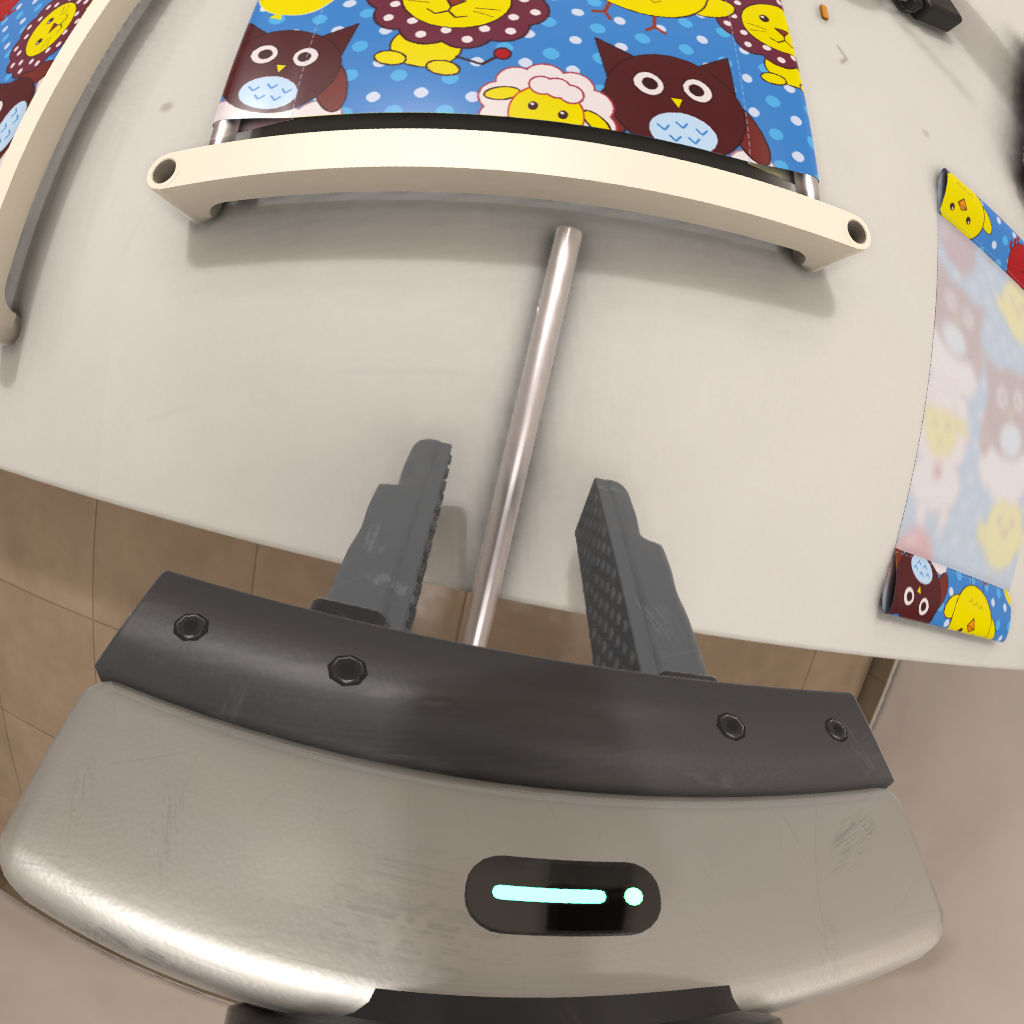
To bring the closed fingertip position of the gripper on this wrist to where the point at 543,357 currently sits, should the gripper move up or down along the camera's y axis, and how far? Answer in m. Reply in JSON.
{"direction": "up", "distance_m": 0.045}

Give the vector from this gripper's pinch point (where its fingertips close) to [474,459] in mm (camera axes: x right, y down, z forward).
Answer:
(-14, -12, 31)

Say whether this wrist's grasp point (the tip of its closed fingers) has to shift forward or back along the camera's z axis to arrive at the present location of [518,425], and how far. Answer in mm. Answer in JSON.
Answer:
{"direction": "forward", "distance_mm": 22}

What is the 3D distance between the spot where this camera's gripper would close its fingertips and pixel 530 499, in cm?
3.5

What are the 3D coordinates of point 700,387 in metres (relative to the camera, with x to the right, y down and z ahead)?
(0.071, -0.047, 0.187)

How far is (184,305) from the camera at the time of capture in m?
0.165

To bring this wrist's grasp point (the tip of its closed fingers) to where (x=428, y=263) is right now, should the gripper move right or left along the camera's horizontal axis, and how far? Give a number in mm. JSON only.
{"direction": "left", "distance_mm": 31}

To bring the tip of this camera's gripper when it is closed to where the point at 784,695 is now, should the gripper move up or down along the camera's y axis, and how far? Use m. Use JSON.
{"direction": "down", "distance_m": 0.035}

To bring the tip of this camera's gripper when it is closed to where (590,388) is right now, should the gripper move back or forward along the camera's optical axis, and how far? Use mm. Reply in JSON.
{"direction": "forward", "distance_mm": 31}

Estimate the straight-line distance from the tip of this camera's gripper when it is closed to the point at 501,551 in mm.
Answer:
33

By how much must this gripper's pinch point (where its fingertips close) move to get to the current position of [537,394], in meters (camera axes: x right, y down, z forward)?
(0.007, -0.033, 0.020)

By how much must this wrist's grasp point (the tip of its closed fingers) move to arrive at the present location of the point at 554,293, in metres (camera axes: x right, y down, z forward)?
(0.013, -0.068, 0.016)

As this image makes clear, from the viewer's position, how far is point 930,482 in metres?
0.202

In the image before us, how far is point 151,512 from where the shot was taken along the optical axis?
175 millimetres

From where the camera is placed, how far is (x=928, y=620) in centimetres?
20.2

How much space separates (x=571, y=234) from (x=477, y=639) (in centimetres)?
14.7

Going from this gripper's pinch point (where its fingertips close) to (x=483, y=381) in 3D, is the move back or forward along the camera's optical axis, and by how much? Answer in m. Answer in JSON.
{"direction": "forward", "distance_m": 0.027}

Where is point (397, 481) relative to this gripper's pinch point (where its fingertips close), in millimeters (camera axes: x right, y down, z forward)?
(-42, -4, 29)
